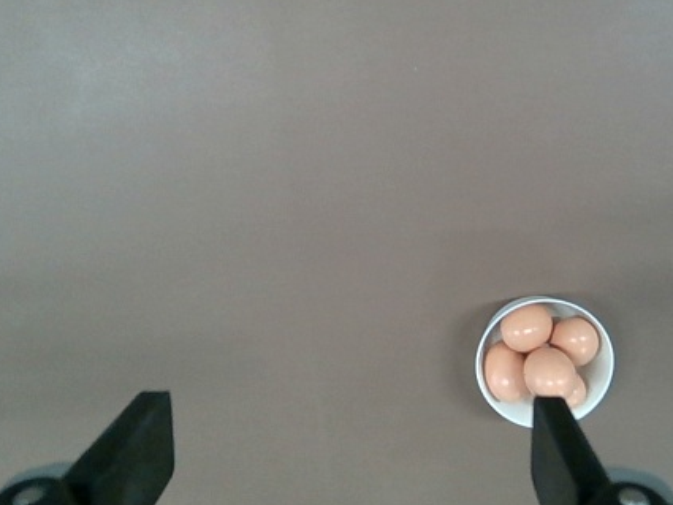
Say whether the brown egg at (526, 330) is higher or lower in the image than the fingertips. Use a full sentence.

The brown egg at (526, 330) is higher in the image.

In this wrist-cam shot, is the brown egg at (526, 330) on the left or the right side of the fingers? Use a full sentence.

Relative to the gripper, the brown egg at (526, 330) is on the right.

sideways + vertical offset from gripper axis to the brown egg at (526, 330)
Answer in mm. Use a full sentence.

In the end effector's frame, pointing the fingers straight at the brown egg at (526, 330) calls for a shift of 123mm to the right and 104mm down.

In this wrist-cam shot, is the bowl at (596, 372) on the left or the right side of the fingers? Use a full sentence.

Relative to the gripper, the bowl at (596, 372) is on the right.

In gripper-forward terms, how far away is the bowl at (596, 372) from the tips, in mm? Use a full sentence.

Along where the gripper points, the separation between its tips and the bowl at (596, 372) is 358mm.

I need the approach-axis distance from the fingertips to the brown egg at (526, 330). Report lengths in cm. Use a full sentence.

Along the gripper's pointing direction, the brown egg at (526, 330) lies ahead of the fingertips by 34.6cm.

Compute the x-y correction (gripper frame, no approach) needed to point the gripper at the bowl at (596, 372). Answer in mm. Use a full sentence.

In the end effector's frame, pointing the fingers straight at the bowl at (596, 372) calls for a shift of 189mm to the right and 148mm down.

